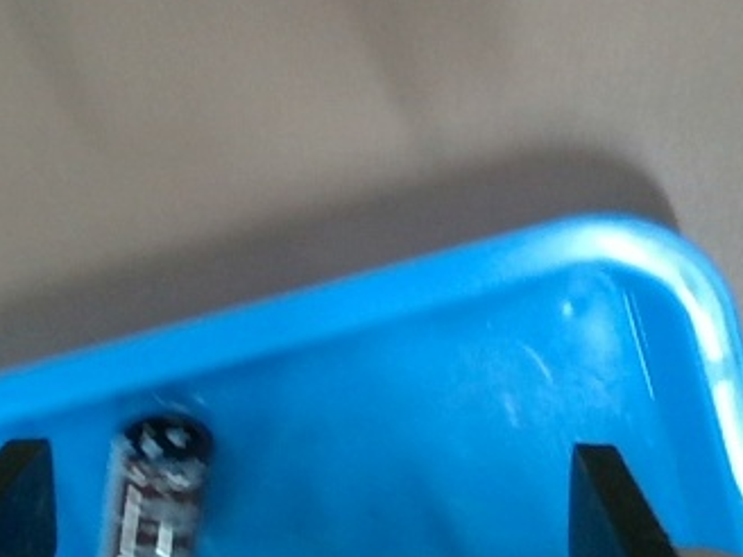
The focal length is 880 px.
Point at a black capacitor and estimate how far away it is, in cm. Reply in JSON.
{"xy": [155, 503], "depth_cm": 25.3}
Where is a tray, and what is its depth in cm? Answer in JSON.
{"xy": [542, 399], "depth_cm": 26.6}
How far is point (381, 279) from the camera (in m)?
0.227
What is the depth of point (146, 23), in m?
0.249
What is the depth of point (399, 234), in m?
0.259
